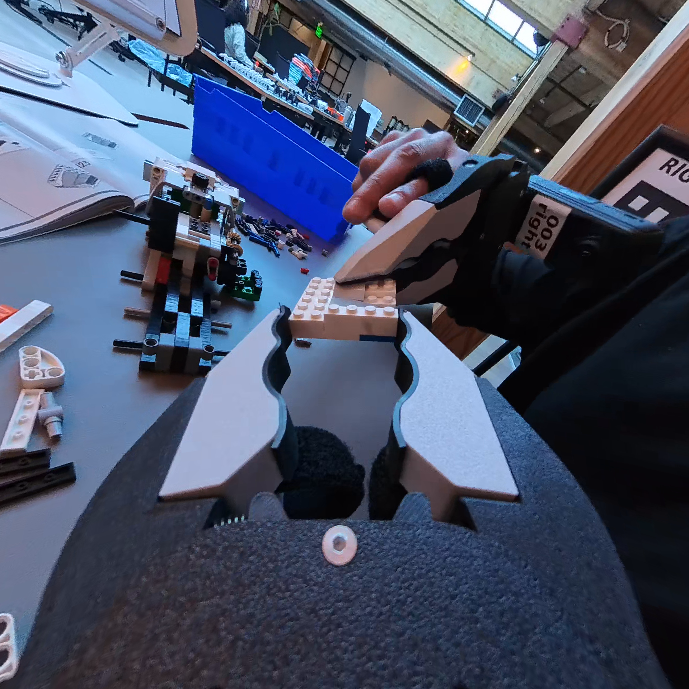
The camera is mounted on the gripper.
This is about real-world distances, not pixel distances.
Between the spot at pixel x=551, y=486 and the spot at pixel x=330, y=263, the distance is 41.9 cm.
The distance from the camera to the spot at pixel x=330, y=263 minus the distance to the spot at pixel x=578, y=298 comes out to 13.7 cm.
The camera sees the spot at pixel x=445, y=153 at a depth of 19.6 cm.
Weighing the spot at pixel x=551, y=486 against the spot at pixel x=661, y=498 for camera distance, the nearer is the spot at pixel x=551, y=486.
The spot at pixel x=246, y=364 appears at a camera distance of 9.8 cm.
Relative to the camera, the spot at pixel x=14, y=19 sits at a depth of 261.7 cm.
